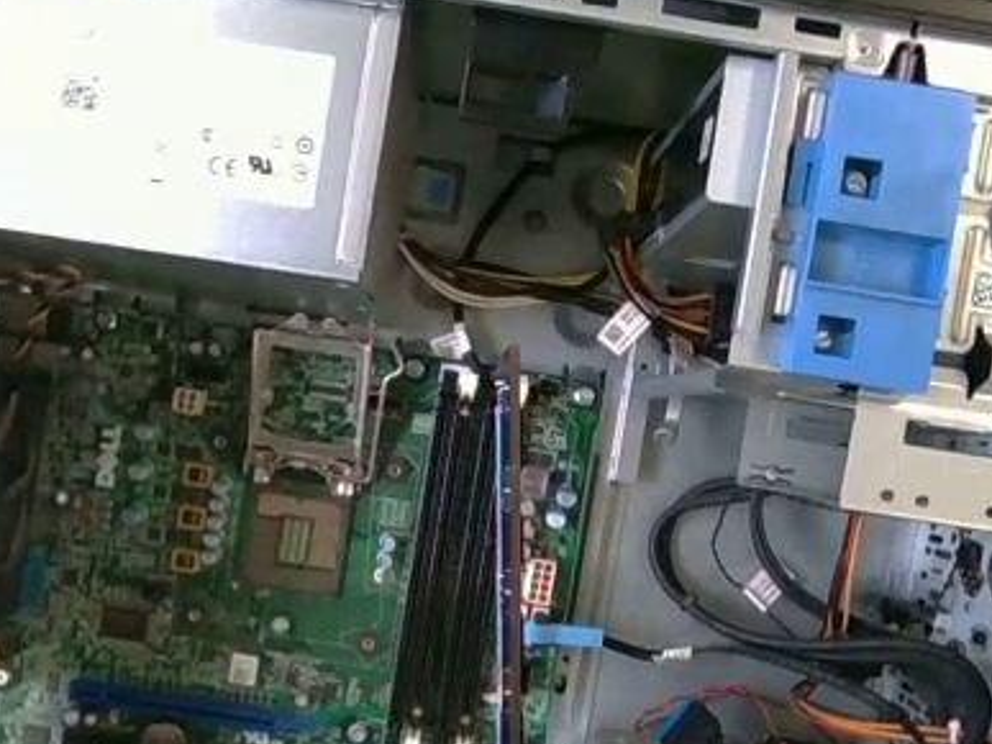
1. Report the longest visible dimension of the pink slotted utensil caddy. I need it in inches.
No pink slotted utensil caddy visible.
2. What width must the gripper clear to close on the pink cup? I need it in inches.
Pink cup not visible.
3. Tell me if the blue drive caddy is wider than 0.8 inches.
Yep.
